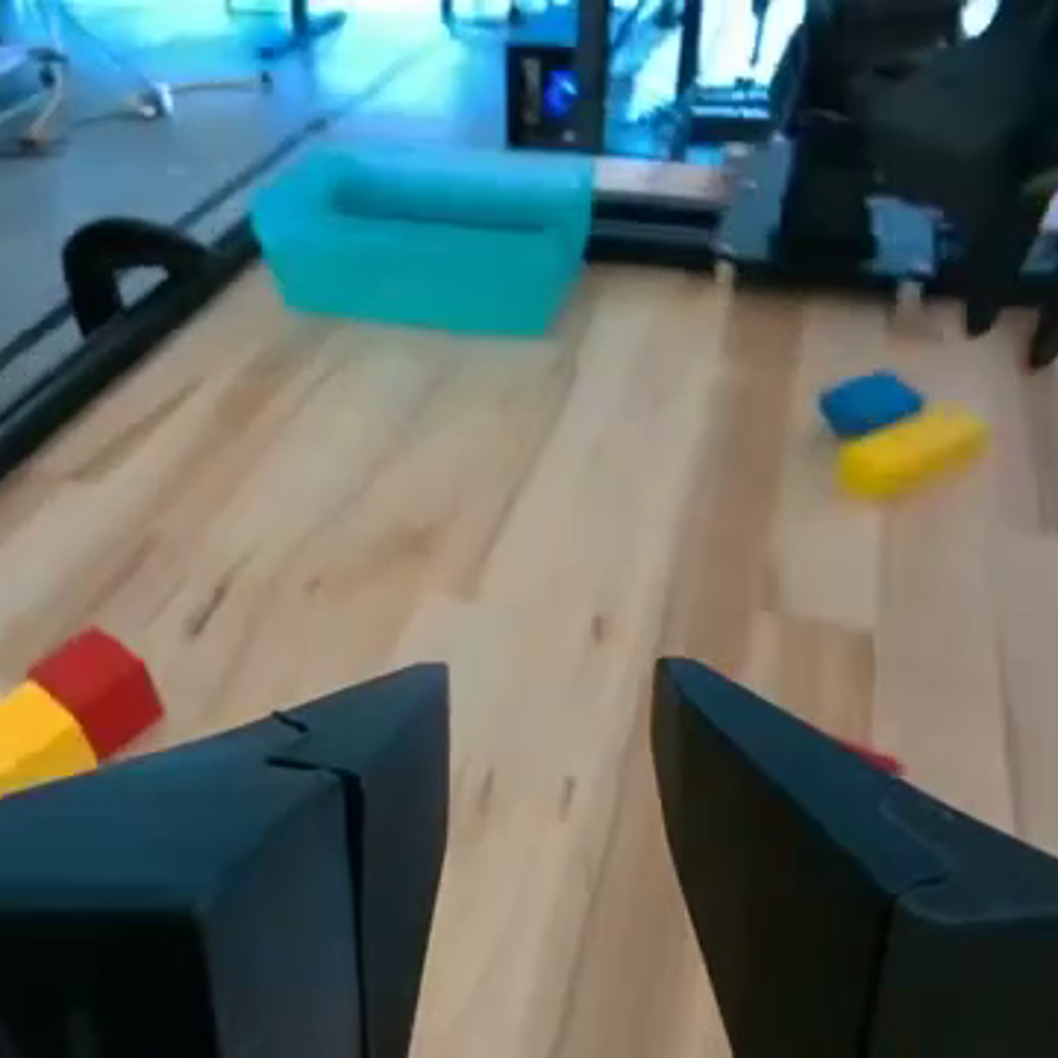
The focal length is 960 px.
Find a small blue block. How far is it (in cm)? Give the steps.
Pixel: (871, 401)
Opposite edges: (828, 419), (910, 386)
Apparent span = sqrt((910 - 828)^2 + (419 - 386)^2) = 88 px
Physical span ≈ 4.4 cm
Depth = focal length * physical span / apparent span = 960 * 4.4 / 88 = 48.0 cm
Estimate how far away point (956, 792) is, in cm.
31.1
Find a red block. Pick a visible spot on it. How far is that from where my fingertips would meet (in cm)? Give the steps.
Where the fingertips would meet: pixel (547, 705), depth ≈ 11.0 cm
Red block: pixel (86, 674), depth ≈ 33.0 cm
Ahead = object depth - fingertip depth = 33.0 - 11.0 = 22.0 cm
Right of the fingertips ≈ -13.9 cm
Down from the fingertips ≈ 2.8 cm
Distance = sqrt(ahead^2 + right^2 + down^2) = sqrt(22.0^2 + (-13.9)^2 + 2.8^2) = 26.2 cm
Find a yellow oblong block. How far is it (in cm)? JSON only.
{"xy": [930, 442], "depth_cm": 43.5}
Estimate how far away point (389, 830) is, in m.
0.073
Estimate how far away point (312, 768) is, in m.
0.068
